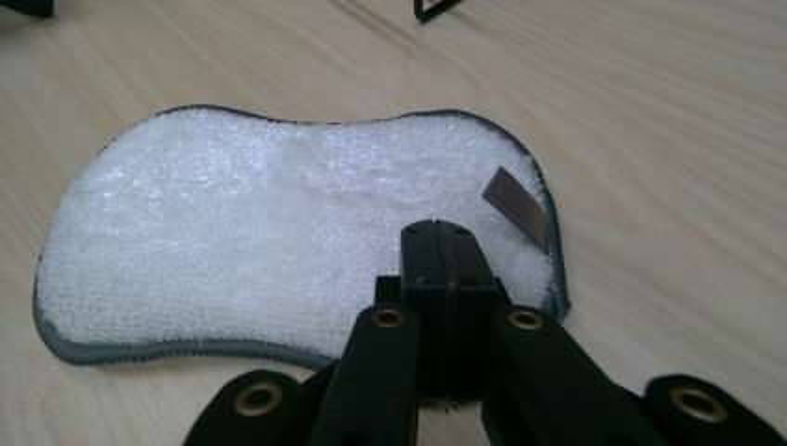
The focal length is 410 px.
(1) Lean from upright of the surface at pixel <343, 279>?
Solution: Approx. 87 degrees.
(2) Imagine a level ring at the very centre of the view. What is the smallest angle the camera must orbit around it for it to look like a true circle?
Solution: Approx. 30 degrees.
